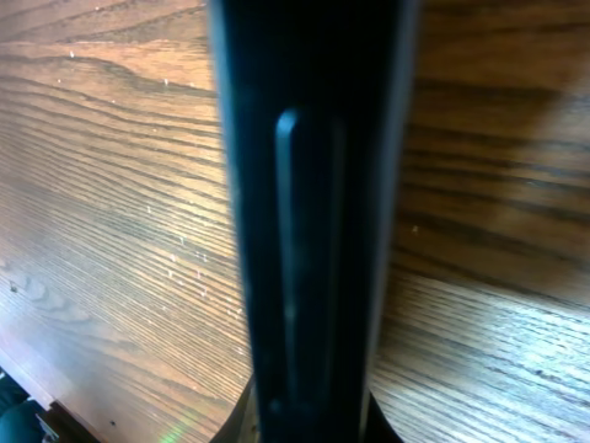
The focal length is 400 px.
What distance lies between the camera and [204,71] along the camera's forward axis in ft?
0.388

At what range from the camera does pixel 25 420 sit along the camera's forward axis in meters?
1.605

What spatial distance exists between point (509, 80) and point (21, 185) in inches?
10.66

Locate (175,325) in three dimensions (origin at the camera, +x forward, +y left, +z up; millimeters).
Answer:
(199, 58, -51)

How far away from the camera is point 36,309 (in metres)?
0.349

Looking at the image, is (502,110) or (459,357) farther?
(459,357)

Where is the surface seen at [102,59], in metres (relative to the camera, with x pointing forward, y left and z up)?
(0.147, 0.069, 0.058)

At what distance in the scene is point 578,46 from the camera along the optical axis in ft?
0.207

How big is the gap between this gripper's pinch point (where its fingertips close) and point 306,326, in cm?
3.1

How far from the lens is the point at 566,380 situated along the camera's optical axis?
0.286 feet

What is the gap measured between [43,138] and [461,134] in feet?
0.662

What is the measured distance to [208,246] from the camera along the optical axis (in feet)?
0.505

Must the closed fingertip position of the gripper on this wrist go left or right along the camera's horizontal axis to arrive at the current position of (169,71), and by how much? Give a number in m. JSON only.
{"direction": "left", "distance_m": 0.046}

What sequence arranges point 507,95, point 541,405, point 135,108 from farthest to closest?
point 135,108 → point 541,405 → point 507,95

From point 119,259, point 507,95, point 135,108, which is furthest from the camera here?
point 119,259

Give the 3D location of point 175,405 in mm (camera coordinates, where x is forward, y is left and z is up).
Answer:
(245, 72, -111)

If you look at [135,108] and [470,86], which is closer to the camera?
[470,86]

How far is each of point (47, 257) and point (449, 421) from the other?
0.877 feet

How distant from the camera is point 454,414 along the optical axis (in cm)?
11.2

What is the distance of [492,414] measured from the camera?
10.4 centimetres

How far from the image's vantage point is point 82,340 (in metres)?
0.305

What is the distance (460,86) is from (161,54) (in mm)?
93

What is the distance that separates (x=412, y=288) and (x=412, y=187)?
2.8 centimetres

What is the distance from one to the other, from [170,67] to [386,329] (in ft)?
0.340

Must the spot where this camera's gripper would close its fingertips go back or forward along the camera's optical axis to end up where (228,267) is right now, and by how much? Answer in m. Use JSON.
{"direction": "forward", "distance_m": 0.057}

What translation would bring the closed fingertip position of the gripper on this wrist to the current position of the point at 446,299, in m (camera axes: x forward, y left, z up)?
(0.003, -0.032, 0.015)

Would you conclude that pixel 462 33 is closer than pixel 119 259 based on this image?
Yes
